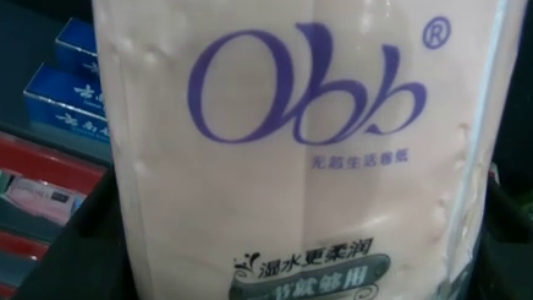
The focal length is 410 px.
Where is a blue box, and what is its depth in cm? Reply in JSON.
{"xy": [65, 103], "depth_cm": 33.7}
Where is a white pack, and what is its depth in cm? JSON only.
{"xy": [307, 32], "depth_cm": 5.4}
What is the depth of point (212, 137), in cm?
6.1
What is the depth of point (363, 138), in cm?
6.1
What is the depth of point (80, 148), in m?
0.362
